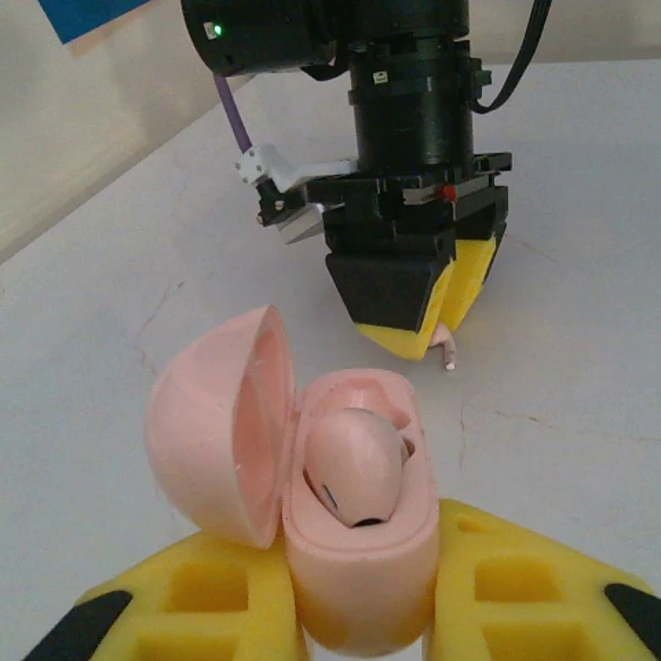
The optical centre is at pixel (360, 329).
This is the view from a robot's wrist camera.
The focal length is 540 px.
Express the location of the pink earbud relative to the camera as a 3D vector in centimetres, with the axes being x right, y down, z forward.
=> (-0.1, 1.5, 6.6)
